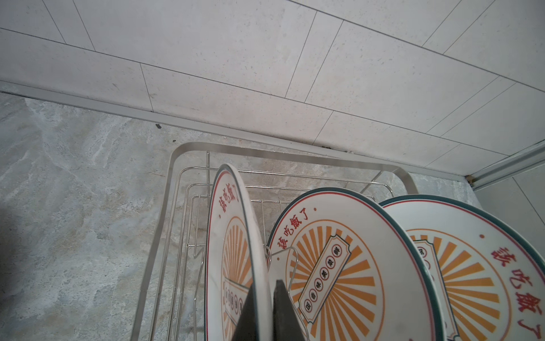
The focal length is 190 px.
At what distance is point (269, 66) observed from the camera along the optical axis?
0.298 meters

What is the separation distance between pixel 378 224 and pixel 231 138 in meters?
0.284

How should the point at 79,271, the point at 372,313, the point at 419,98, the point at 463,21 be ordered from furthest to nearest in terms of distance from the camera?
the point at 419,98
the point at 463,21
the point at 79,271
the point at 372,313

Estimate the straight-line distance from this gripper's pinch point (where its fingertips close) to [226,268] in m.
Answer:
0.081

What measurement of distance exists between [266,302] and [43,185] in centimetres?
34.7

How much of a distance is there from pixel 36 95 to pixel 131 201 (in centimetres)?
24.7

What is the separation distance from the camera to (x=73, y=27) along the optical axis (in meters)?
0.260

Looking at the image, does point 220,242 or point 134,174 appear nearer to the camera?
point 220,242

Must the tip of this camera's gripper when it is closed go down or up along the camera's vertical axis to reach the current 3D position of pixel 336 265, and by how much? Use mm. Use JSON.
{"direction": "down", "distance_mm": 21}

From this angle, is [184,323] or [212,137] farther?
[212,137]

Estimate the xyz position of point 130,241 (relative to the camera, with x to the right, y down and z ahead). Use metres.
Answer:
(-0.170, 0.070, 0.247)

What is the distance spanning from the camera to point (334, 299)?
0.172m

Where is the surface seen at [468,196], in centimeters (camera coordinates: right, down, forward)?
(49.2, 2.7, 45.5)

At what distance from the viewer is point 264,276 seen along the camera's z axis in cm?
7.2

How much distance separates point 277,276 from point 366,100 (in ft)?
1.041

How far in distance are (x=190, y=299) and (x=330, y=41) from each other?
370 mm

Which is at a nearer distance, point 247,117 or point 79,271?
point 79,271

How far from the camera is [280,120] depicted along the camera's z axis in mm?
383

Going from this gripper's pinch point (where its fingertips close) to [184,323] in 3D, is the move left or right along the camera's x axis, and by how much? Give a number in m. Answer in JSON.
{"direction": "left", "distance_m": 0.089}

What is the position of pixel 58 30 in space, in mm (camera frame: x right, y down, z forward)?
(-279, -198, 263)

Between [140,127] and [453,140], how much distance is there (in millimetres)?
627

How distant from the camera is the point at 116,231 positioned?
0.816 ft

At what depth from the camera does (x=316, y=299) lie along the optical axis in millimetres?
188

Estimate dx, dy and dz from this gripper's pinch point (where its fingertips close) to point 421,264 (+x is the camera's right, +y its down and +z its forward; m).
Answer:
(0.101, -0.003, 0.025)

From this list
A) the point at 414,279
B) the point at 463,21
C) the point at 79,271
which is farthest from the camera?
the point at 463,21

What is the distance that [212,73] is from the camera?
309 millimetres

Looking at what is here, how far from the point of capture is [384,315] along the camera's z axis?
0.446 feet
